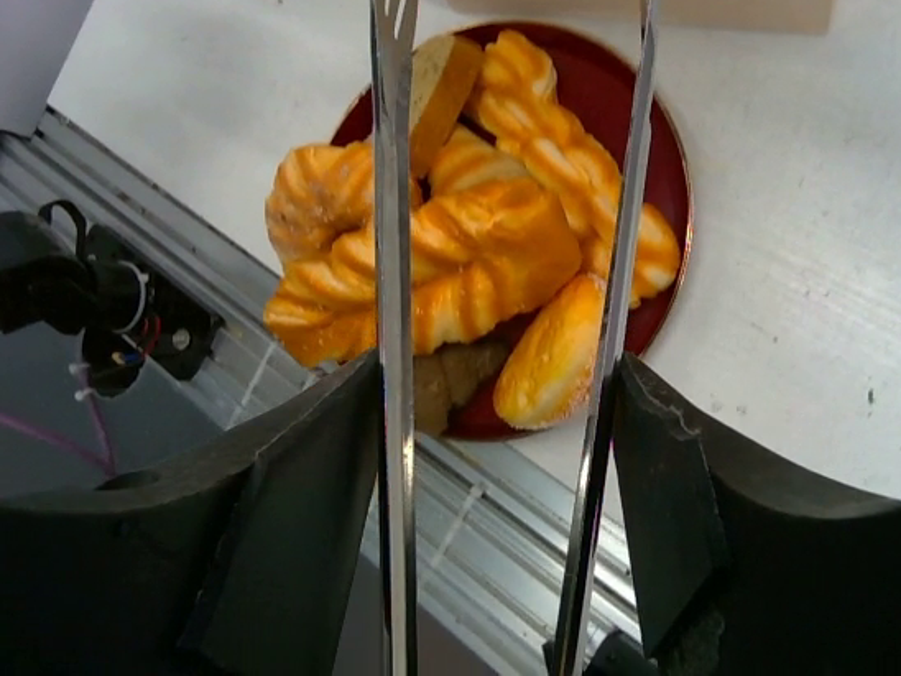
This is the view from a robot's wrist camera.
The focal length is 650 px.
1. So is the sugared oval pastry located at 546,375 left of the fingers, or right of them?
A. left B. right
B
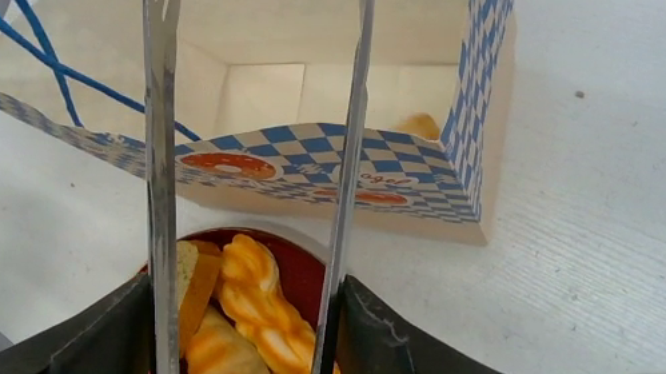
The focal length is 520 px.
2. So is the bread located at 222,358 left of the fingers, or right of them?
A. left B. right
A
